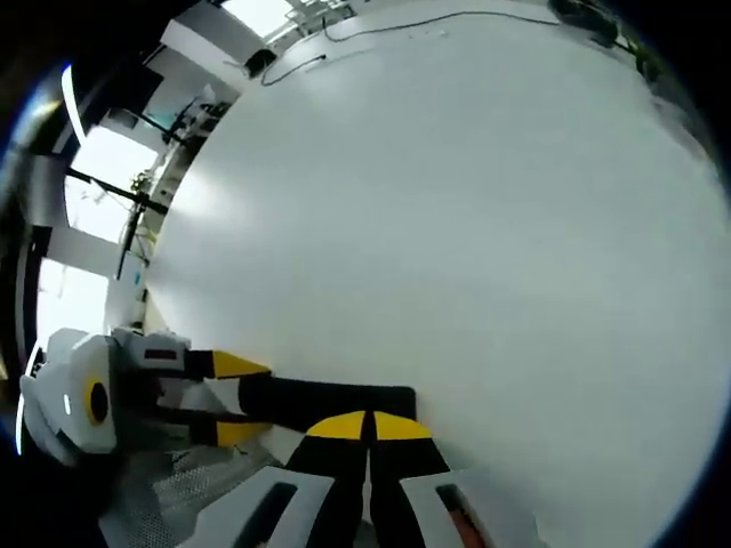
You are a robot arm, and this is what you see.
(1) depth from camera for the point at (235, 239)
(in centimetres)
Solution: The depth is 25 centimetres.
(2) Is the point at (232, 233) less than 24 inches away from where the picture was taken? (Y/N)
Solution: Y.
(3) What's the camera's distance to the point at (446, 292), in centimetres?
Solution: It's roughly 13 centimetres from the lens.
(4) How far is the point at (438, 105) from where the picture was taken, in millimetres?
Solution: It's 165 millimetres away.
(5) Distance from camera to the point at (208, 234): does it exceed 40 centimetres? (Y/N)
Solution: N.
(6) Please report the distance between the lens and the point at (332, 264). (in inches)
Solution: Roughly 7 inches from the viewpoint.
